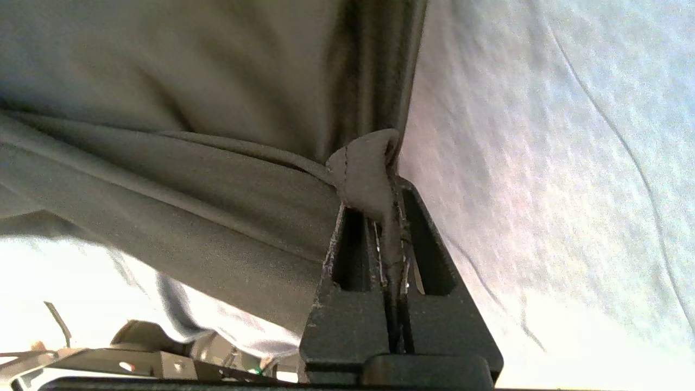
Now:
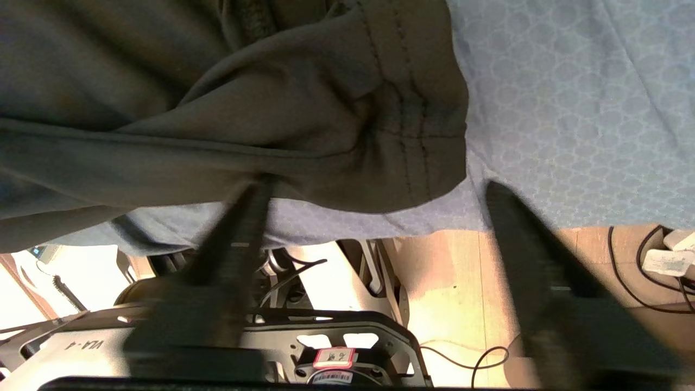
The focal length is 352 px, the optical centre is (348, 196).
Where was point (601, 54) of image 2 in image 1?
[660, 300]
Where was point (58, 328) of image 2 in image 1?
[53, 362]
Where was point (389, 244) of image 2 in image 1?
hidden
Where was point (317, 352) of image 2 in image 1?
out of view
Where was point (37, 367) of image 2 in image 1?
out of view
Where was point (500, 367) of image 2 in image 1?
out of view
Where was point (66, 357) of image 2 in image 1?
out of view
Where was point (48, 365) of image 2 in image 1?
out of view
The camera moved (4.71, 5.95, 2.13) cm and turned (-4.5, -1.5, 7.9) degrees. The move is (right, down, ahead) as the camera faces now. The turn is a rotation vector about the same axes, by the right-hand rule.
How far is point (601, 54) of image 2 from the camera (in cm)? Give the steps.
Match in image 1: (660, 300)
Lens distortion: small
With the camera's turn undone = (660, 300) rotated by (4.5, 1.5, -7.9) degrees = (682, 228)
Disparity in y = 228 - 54 = 174 px
Pixels from centre = 228 - 196 = 32 px
Depth = (focal length * move down - pixels from centre * move ahead) / disparity = (352 * 5.95 - 32 * 2.13) / 174 = (2094.4 - 68.16) / 174 = 2026.24 / 174 = 11.6 cm
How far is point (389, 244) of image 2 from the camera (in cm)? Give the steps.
Match in image 1: hidden, so can't triangulate
Depth by eye: about 85.7 cm
